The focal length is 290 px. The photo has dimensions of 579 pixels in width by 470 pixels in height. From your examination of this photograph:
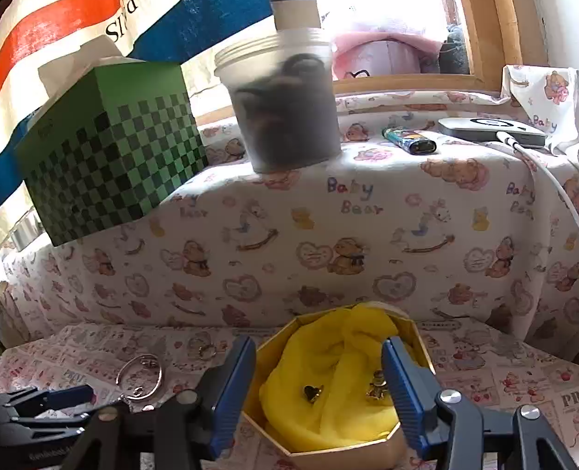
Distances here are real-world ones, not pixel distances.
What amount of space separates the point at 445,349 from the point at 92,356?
395 millimetres

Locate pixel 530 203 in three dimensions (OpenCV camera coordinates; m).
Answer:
(0.176, -0.030, 0.154)

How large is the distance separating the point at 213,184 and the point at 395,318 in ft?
0.56

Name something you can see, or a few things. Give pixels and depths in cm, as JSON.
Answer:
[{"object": "gold box", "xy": [348, 456], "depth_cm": 10.8}, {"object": "yellow fabric", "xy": [331, 396], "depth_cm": 16.4}, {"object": "green checkered box", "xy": [107, 160], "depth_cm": 18.6}, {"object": "lidded plastic tub", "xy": [284, 104], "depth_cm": 18.9}]

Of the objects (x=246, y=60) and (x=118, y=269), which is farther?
(x=118, y=269)

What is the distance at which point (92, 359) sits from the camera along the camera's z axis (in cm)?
26.6

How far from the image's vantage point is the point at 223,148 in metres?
0.31

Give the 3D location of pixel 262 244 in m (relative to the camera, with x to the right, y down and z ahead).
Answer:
(-0.022, 0.008, 0.228)

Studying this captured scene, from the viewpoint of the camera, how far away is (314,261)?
224mm

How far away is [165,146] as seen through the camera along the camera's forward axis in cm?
23.9

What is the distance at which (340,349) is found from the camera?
0.20m

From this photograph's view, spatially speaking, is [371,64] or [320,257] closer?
[320,257]

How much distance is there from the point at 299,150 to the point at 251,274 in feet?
0.36

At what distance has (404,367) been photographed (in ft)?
0.27

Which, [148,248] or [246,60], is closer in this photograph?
[246,60]

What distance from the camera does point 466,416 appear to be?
0.06 m

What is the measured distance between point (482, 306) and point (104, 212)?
35.0cm

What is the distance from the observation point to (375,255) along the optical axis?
8.24 inches
